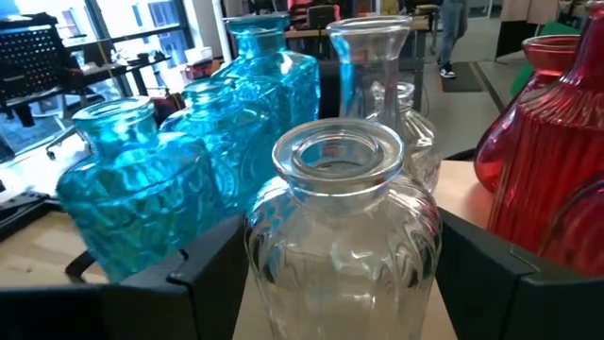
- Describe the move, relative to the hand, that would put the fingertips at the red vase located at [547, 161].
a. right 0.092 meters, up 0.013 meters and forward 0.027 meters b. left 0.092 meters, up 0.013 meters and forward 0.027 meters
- a
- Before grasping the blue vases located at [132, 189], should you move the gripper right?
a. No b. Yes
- a
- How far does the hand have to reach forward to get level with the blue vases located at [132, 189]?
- 0.016 meters
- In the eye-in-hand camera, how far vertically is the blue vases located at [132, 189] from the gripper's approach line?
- up 0.005 meters
